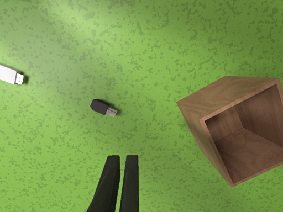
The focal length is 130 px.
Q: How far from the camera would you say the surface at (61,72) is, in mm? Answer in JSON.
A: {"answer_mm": 199}
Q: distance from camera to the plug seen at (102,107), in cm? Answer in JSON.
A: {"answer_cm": 20.2}
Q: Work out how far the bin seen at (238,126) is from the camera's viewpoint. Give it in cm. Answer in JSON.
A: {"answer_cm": 22.9}
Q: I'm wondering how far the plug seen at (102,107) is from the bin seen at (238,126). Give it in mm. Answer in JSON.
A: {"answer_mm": 232}
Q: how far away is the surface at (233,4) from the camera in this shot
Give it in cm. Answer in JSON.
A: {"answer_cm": 18.6}
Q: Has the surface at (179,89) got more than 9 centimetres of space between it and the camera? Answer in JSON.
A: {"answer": true}
